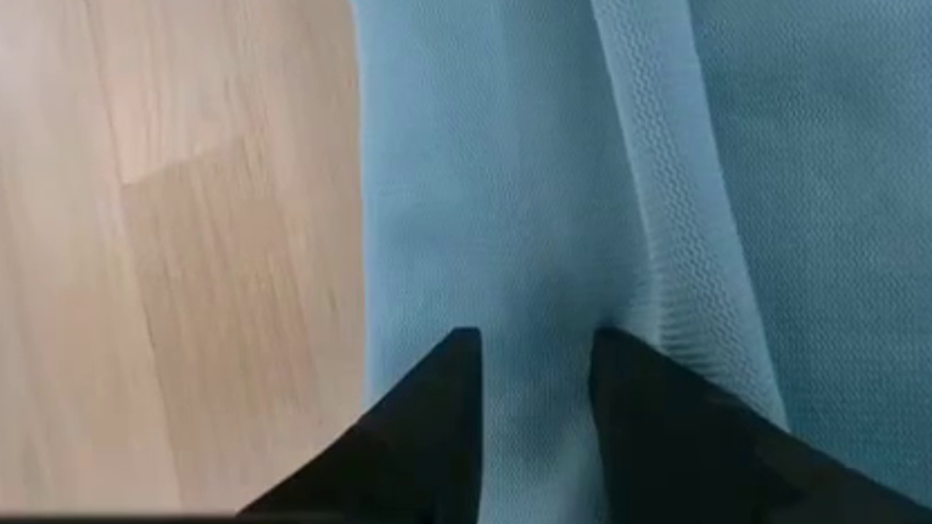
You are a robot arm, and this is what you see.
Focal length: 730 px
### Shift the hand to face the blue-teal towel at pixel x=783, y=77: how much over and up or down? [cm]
3.1 cm to the right / 4.2 cm up

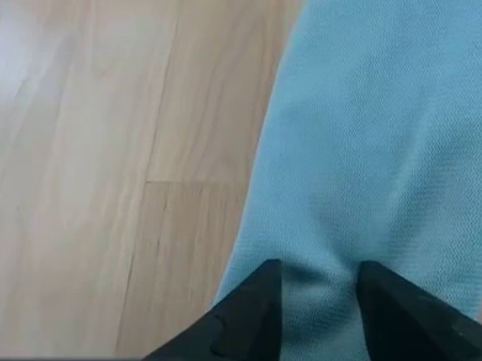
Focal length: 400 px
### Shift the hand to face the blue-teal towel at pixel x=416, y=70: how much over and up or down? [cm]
2.9 cm to the right / 5.5 cm up

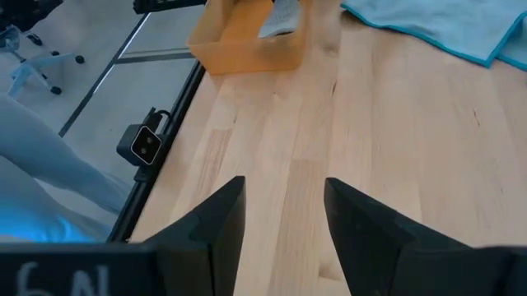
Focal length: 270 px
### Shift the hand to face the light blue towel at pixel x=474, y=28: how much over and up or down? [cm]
28.2 cm to the right / 8.4 cm up

